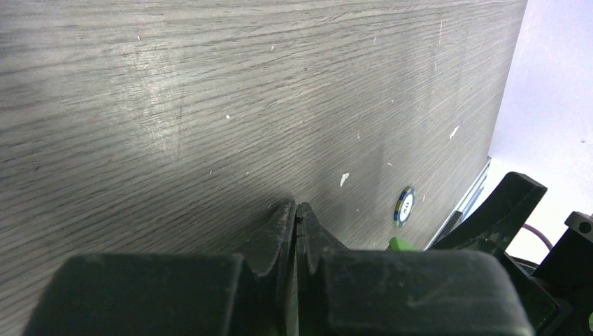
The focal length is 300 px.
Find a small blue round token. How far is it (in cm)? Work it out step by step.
Position in the image: (404, 204)
Edge pixels: (398, 226), (410, 187)
Apparent size = √((410 - 398)² + (226 - 187)²) = 41 px
Real size ≈ 3.8 cm
Distance from the camera = focal length · real size / apparent size = 300 · 3.8 / 41 = 27.8 cm
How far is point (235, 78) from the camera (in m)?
0.102
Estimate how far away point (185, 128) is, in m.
0.094
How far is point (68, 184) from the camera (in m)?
0.075
